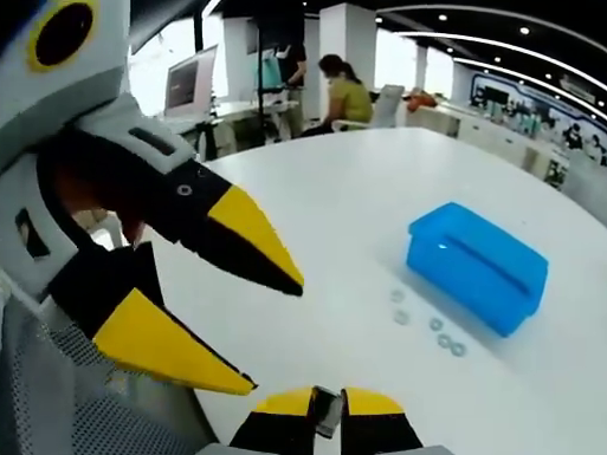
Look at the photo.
Query: What is the depth value of the spot at pixel (511, 201)?
[A] 85.0 cm [B] 44.2 cm [C] 23.0 cm [D] 12.0 cm
Result: B
Query: What distance is the spot at pixel (238, 109) from the camera at?
[A] 200.3 cm [B] 22.7 cm [C] 96.9 cm [D] 46.9 cm
Result: A
Query: how much further back is the spot at pixel (220, 273) compared to the spot at pixel (278, 322)
[A] 17.2 cm [B] 29.0 cm [C] 10.2 cm [D] 6.1 cm
Result: D
Query: Depth of the spot at pixel (434, 200) from the viewer?
[A] 42.0 cm [B] 72.9 cm
Result: A
Query: Using depth, how far is the spot at pixel (238, 109) from the spot at pixel (511, 201)?
[A] 212.9 cm [B] 111.8 cm
Result: A
Query: How far from the camera would you say the spot at pixel (301, 225) is?
[A] 36.0 cm [B] 19.7 cm
Result: A
